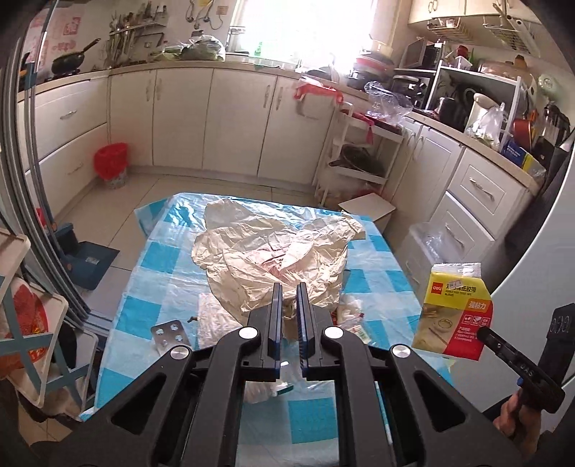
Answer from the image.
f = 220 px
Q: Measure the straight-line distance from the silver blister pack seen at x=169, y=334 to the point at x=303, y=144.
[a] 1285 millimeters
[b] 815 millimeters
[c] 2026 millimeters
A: a
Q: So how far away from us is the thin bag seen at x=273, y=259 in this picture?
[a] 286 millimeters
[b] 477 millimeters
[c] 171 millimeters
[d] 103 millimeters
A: c
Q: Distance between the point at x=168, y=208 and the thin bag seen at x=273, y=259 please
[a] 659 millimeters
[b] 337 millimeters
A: b
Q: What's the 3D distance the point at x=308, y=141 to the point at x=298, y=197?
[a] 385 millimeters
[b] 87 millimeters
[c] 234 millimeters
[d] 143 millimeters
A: a
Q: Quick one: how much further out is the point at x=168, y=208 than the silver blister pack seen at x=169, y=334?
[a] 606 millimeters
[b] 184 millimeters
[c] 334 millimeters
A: b
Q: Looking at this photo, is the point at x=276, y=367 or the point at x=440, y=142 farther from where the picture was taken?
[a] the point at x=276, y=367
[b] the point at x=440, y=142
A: b
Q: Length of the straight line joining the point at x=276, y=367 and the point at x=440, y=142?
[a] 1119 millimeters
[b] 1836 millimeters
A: a
